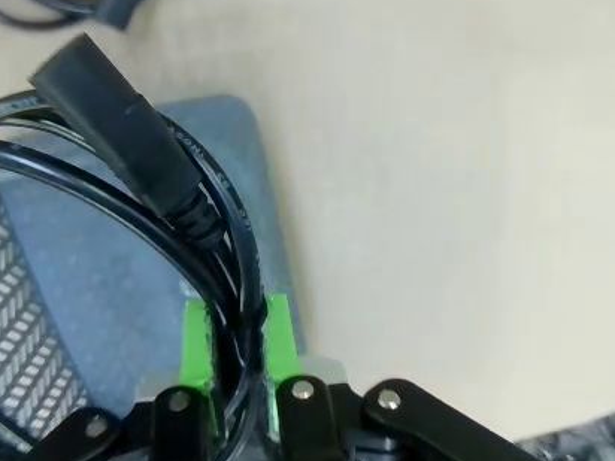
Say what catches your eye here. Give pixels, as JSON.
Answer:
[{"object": "cable coil", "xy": [133, 133]}]

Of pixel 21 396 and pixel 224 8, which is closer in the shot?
pixel 224 8

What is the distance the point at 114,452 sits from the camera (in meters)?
0.09

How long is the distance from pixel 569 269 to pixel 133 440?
38.4 centimetres

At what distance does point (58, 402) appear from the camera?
0.40 metres

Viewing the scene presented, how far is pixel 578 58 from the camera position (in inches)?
12.61

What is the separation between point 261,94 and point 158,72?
6.8 cm

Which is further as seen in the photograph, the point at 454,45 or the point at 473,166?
the point at 473,166

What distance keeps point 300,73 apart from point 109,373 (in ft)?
0.99

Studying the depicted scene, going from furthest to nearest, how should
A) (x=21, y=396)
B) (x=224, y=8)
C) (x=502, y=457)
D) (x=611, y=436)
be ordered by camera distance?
(x=611, y=436), (x=21, y=396), (x=224, y=8), (x=502, y=457)

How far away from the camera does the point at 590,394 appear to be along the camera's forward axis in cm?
46.4

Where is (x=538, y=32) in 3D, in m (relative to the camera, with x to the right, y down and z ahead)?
(0.152, -0.125, 0.313)

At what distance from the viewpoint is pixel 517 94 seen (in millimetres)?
333

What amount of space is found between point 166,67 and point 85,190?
0.755 feet

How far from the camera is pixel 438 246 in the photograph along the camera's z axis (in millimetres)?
385

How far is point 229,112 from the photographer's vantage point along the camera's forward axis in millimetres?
335

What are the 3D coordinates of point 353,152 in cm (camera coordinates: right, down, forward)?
(3.0, -5.1, 35.2)

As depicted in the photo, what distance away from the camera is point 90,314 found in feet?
1.35
